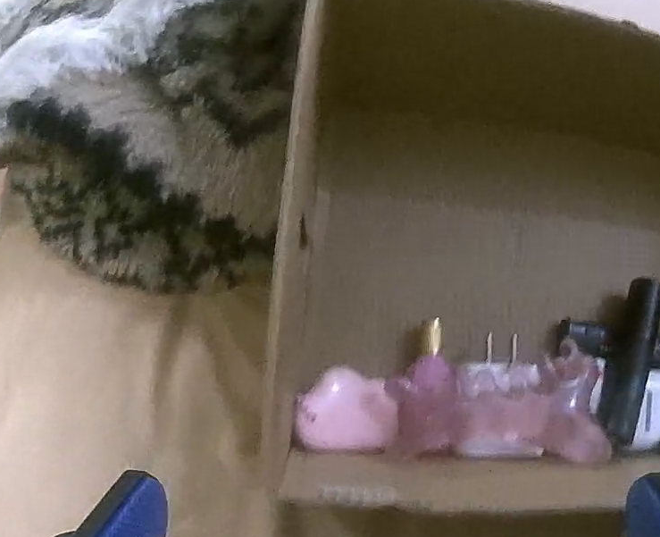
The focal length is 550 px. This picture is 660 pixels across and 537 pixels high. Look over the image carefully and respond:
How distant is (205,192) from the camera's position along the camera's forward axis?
0.811ft

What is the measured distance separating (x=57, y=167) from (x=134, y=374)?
0.115 m

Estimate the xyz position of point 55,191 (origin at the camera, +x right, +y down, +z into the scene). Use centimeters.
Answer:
(-14.7, -4.3, 26.7)

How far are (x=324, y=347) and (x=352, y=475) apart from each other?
8.7 cm

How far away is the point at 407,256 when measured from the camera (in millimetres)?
270

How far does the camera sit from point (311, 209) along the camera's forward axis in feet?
0.858

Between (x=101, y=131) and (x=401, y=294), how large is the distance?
0.164 metres

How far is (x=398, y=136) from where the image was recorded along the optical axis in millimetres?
282

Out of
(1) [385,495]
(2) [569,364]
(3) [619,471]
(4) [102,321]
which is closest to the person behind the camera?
(1) [385,495]

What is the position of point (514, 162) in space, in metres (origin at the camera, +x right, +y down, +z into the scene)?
(0.098, -0.059, 0.281)

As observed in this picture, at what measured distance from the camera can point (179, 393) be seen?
0.252 meters

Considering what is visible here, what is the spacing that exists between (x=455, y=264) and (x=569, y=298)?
0.064 metres

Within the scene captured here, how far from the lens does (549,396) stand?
22.2 cm

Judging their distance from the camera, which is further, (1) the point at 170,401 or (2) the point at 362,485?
(1) the point at 170,401

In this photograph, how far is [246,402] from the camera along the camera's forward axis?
251 mm

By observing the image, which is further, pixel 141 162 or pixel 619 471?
pixel 141 162

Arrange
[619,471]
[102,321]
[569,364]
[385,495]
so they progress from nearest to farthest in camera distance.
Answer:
[385,495] < [619,471] < [569,364] < [102,321]

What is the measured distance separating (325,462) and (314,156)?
0.447 ft

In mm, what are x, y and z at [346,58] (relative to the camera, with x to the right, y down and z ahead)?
(6, -96, 239)

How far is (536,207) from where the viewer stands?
27.6 cm

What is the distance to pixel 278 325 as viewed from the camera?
0.524 feet

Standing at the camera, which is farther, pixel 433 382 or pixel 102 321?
pixel 102 321

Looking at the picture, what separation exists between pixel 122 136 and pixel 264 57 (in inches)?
3.02
